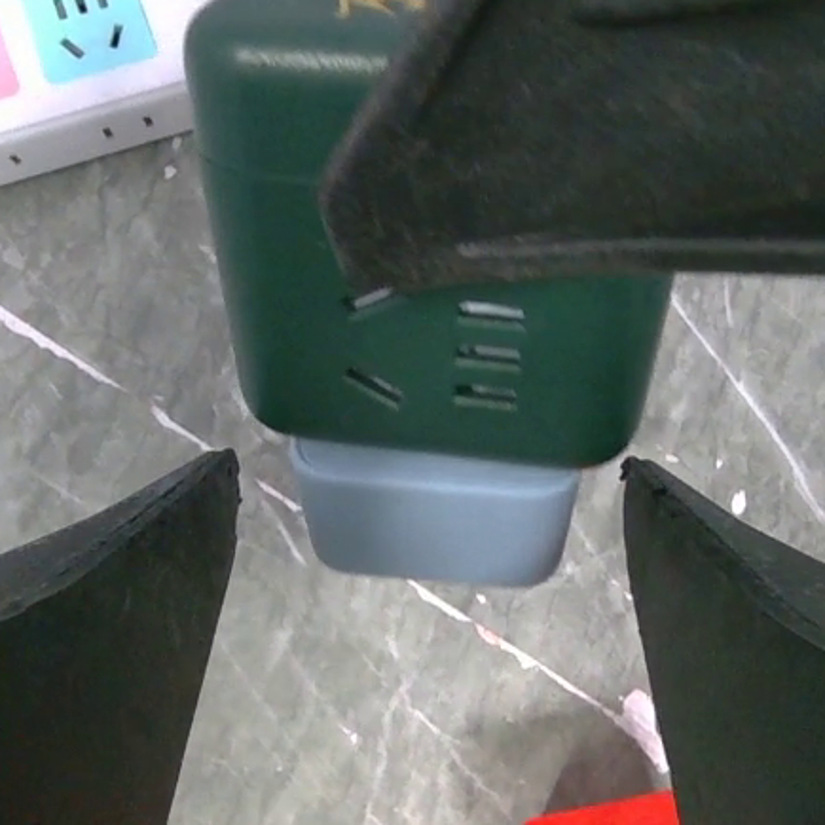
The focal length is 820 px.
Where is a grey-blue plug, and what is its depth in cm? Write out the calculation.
Position in the image: (429, 513)
Opposite edges: (302, 503), (566, 532)
Apparent span = sqrt((566 - 302)^2 + (532 - 503)^2) = 266 px
Real span ≈ 4.0 cm
Depth = focal length * real span / apparent span = 820 * 4.0 / 266 = 12.3 cm
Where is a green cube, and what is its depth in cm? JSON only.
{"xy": [425, 304], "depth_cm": 9.5}
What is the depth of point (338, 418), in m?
0.109
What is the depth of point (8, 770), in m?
0.075
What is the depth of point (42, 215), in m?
0.269
